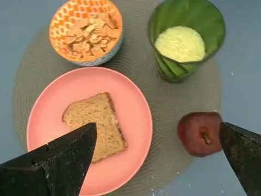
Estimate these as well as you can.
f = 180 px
Operator: Work out how far left or right the green cup near x=186, y=38 is from the claw. A rough figure will do. Write numbers in words.
Robot: Five centimetres right
Operator: Range to the dark-red fruit near x=199, y=133? A rough figure will do. Write numbers in words.
Robot: Twenty-two centimetres
Operator: Tell me the horizontal and vertical moves to align the end effector with the dark-red fruit near x=199, y=133. A rough figure will do. Write numbers in words.
Robot: Six centimetres right, then six centimetres down
Operator: I need to know whether the pink plate near x=47, y=117 is less than 10 centimetres from the hand's fingertips. True or false?
Robot: False
Operator: Along the gripper's forward direction, how far do the fingertips have left to the green cup near x=186, y=38? A rough figure will do. Write numbers in words.
Robot: Seventeen centimetres
